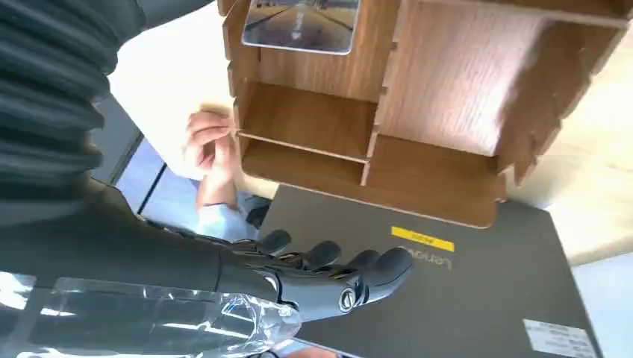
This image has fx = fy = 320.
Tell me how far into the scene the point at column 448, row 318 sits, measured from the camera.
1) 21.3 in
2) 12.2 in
2) 12.2 in
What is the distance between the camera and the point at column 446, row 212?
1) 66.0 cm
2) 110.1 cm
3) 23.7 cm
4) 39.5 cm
3) 23.7 cm
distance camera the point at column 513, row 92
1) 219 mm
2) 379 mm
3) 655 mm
1) 219 mm
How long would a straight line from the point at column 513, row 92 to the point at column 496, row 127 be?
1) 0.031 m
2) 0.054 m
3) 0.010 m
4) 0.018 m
1) 0.031 m
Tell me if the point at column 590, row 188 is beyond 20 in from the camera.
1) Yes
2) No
2) No
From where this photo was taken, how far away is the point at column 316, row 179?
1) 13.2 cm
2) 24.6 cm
2) 24.6 cm
